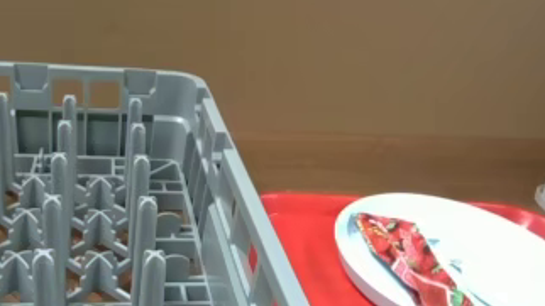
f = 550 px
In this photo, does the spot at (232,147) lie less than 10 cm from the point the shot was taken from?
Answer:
no
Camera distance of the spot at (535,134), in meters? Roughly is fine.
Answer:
Maybe 0.78 m.
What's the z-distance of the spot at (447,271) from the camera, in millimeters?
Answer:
I'd say 440 mm.
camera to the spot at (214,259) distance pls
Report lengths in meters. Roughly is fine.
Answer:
0.35 m from the camera.
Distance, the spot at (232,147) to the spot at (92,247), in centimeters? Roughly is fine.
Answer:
Roughly 13 cm.
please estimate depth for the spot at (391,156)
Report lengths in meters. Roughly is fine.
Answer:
Around 0.65 m.
